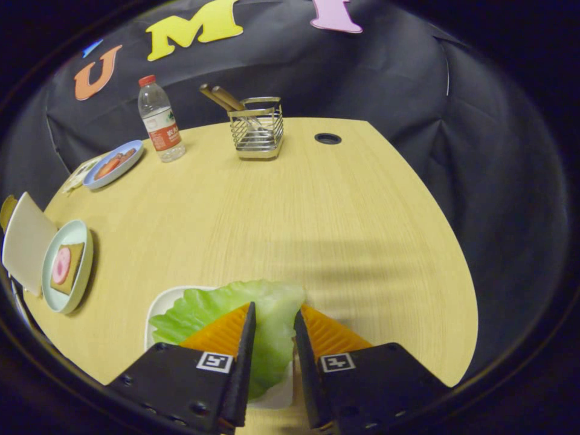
<question>the depth at the leafy greens at <275, 324>, in mm?</question>
<answer>roughly 120 millimetres</answer>
<question>At what distance from the camera does the white tray at <162, 306> appear, in mm?</question>
<answer>roughly 132 millimetres</answer>
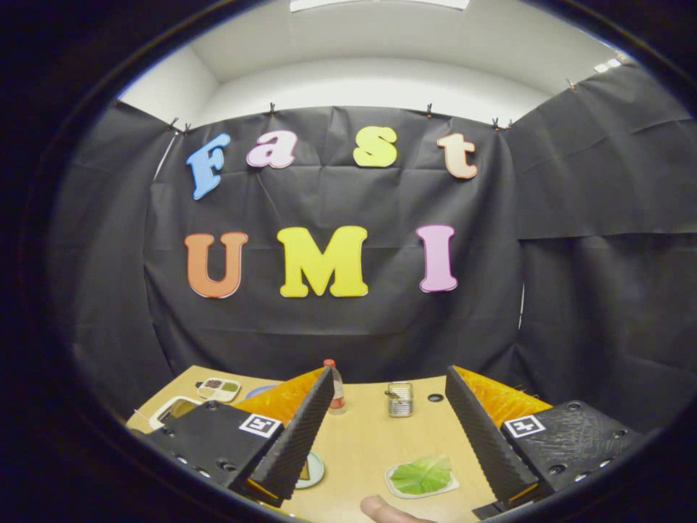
<question>the depth at the point at <307, 157>, in mm?</question>
<answer>roughly 902 millimetres</answer>
<question>At what distance from the camera does the point at <483, 205> appear, in mm?</question>
<answer>roughly 872 millimetres</answer>
